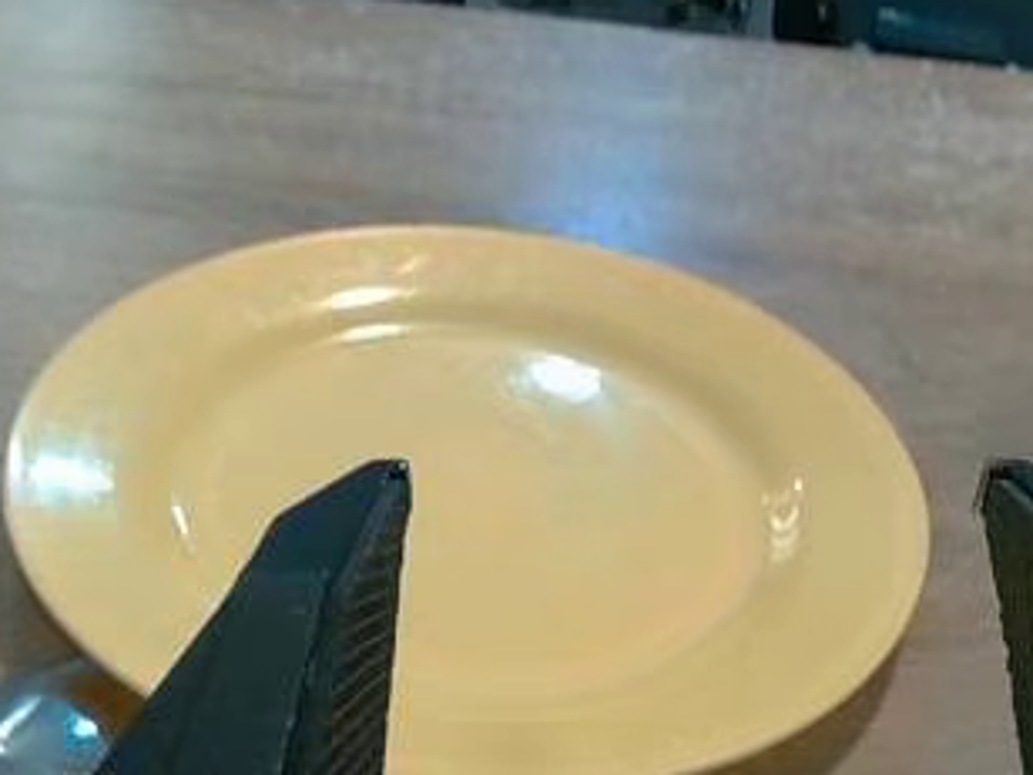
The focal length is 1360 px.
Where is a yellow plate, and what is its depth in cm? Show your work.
Location: (467, 488)
Edge pixels: (5, 513), (930, 513)
Apparent span = 930 − 5 = 925 px
Real span ≈ 20.1 cm
Distance = focal length × real span ÷ apparent span = 1360 × 20.1 ÷ 925 = 29.6 cm
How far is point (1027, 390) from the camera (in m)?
0.39
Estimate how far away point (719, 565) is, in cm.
29.6
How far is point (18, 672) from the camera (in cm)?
25.4
